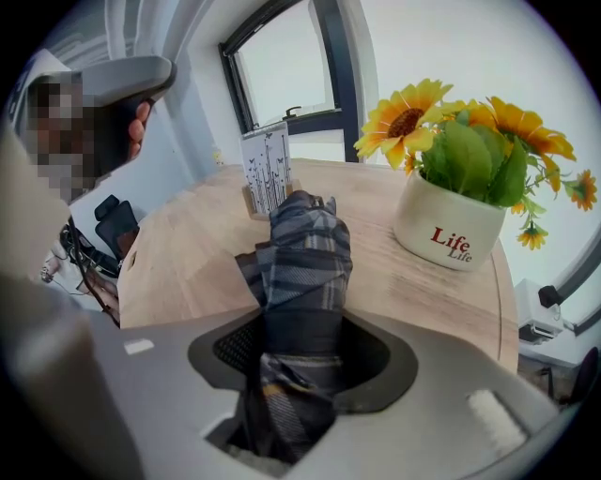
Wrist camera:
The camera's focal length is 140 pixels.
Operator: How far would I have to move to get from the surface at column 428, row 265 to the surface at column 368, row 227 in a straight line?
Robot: about 8.8 centimeters
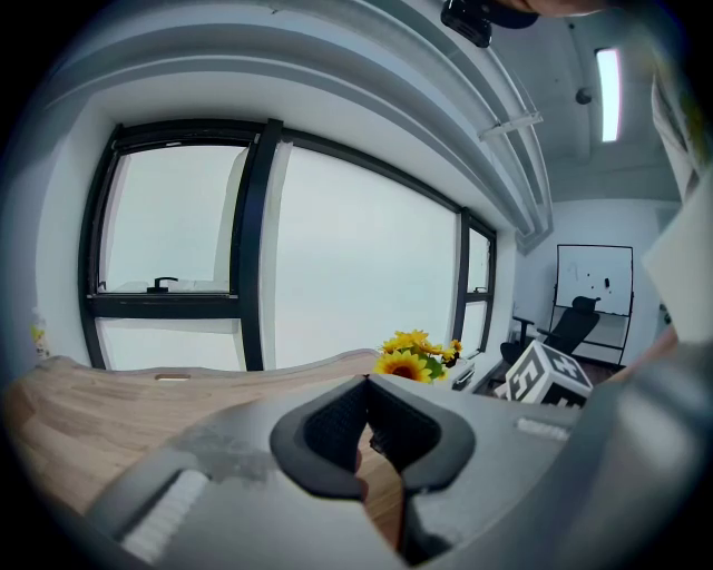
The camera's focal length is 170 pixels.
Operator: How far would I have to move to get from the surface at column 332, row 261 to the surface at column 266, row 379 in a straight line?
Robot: about 62.4 centimeters
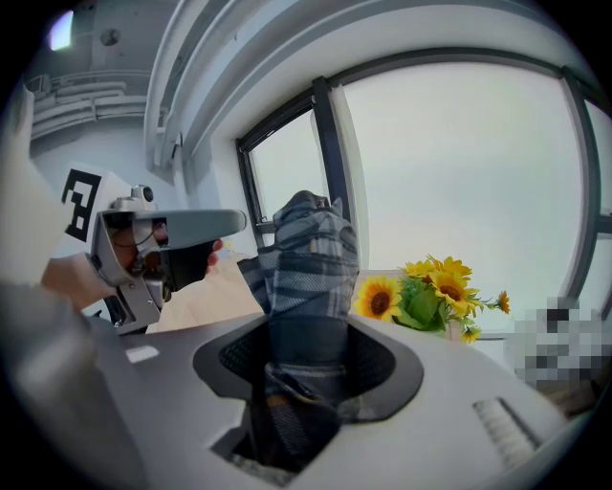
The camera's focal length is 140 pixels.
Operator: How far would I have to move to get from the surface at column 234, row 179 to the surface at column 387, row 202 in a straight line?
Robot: about 121.7 centimeters
